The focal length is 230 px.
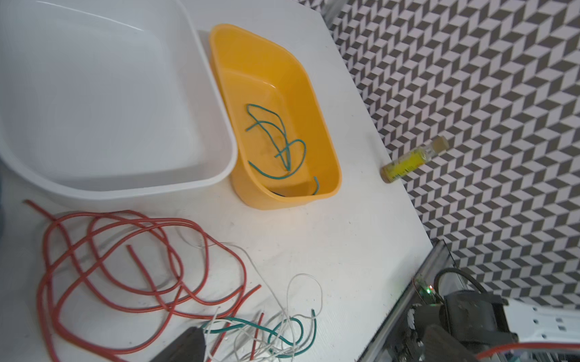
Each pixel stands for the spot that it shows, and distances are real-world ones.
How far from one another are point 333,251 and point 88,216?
1.027 feet

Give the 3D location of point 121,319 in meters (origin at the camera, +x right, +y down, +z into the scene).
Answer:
(-0.149, 0.115, 0.202)

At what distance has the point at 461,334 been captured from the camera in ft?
0.987

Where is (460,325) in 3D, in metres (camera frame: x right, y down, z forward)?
(0.256, 0.202, 0.308)

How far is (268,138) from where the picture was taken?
0.395 m

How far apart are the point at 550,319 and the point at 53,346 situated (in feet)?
1.810

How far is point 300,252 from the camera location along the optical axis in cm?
33.7

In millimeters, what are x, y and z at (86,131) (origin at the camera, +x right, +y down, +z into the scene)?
(-205, -45, 252)

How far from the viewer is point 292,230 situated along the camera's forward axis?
344 mm

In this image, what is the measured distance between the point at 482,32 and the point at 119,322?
77.0cm

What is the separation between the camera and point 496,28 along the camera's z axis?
1.583ft

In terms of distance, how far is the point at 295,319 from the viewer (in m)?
0.284

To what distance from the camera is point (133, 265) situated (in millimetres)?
224

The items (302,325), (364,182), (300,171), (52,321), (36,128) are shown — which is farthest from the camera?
(364,182)

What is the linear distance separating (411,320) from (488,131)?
0.443m

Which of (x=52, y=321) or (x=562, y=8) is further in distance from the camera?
(x=562, y=8)

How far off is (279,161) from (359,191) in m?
0.199

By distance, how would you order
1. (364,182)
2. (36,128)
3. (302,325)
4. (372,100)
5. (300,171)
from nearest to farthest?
(36,128) < (302,325) < (300,171) < (364,182) < (372,100)

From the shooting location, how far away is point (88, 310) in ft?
0.636

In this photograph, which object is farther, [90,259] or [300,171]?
[300,171]

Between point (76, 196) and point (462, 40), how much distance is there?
2.375 feet

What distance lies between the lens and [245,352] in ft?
0.796
